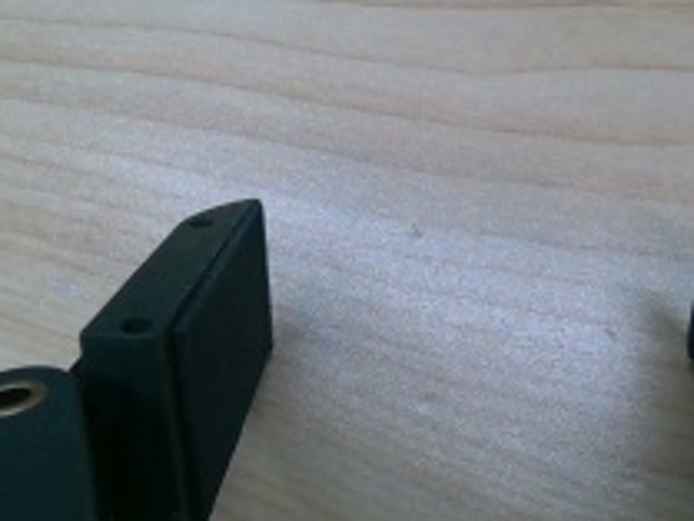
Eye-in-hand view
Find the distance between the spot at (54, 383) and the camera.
approximately 3 inches
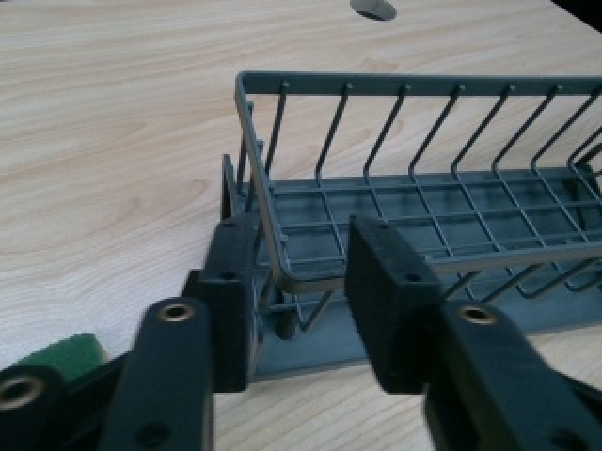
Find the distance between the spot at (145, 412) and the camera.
approximately 2 inches
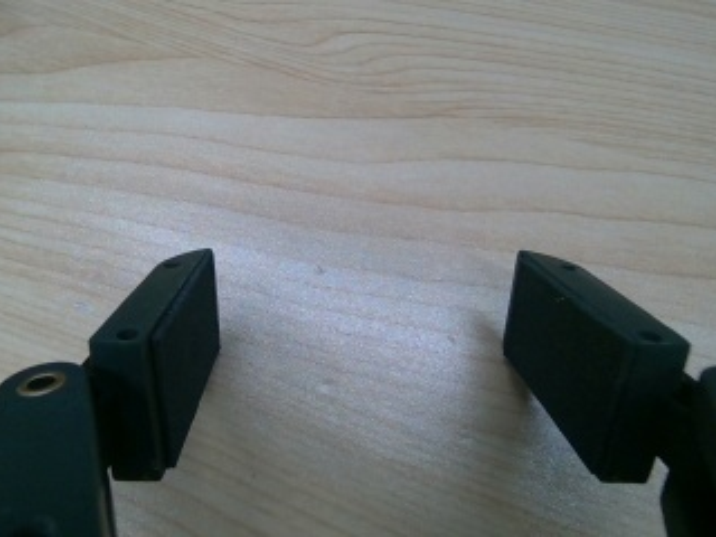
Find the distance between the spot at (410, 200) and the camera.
approximately 5 inches
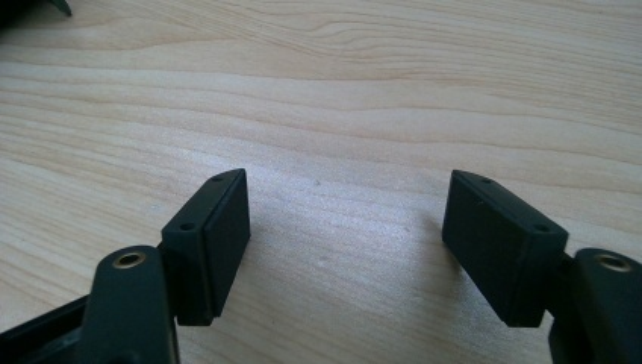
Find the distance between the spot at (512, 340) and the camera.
approximately 4 inches
